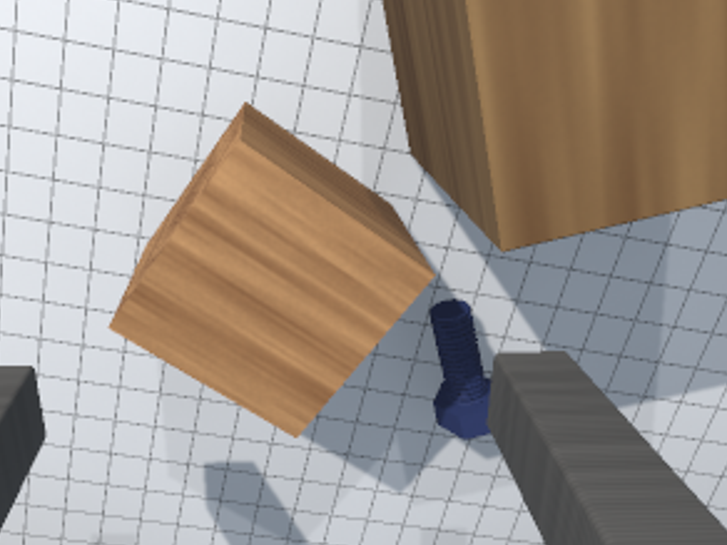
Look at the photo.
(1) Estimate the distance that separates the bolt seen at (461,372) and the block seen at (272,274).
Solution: About 5.3 cm.
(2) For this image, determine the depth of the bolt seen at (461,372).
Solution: About 13.2 cm.
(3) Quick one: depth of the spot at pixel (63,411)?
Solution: About 13.5 cm.
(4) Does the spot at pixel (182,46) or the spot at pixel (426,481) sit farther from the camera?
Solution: The spot at pixel (426,481).
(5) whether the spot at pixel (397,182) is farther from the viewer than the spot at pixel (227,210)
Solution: Yes.
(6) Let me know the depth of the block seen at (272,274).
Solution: About 9.3 cm.
